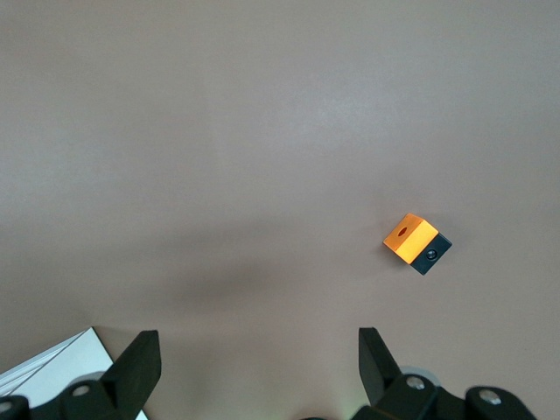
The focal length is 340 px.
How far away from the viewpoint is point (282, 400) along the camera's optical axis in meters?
0.69

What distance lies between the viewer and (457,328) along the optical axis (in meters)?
0.65

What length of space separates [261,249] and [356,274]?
0.610 ft

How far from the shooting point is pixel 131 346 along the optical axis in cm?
15.3

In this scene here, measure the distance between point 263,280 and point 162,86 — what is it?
398 mm

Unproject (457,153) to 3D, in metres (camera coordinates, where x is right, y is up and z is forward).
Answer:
(0.313, 0.103, 0.601)

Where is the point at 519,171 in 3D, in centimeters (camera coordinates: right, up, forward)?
(42.7, 7.2, 60.3)

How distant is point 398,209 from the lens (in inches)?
24.38

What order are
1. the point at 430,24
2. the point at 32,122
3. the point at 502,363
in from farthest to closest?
1. the point at 502,363
2. the point at 32,122
3. the point at 430,24

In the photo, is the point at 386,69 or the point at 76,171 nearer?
the point at 386,69

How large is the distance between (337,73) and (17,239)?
672 millimetres

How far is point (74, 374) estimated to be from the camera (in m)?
0.56

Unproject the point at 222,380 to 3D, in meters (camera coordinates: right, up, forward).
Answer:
(-0.120, -0.342, 0.681)

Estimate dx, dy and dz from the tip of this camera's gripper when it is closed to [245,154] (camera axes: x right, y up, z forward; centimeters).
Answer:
(-5.5, 16.2, 44.6)

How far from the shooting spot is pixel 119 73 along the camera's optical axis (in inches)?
23.32

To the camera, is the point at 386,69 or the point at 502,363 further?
the point at 502,363

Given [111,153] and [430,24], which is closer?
[430,24]

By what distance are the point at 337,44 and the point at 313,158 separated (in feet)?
0.65

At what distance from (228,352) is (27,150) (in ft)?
1.76

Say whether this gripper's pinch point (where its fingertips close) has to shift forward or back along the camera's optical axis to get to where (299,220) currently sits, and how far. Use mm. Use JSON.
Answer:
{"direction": "forward", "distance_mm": 462}

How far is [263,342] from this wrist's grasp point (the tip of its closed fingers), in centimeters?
54.1

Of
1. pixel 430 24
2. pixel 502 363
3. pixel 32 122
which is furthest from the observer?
pixel 502 363

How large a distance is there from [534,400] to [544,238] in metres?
0.33

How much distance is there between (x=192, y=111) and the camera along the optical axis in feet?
1.97

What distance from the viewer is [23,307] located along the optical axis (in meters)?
0.66

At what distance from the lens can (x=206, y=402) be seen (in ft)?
2.26

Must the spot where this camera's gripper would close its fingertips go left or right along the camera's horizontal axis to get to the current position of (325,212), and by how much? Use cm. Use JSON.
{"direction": "right", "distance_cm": 9.1}
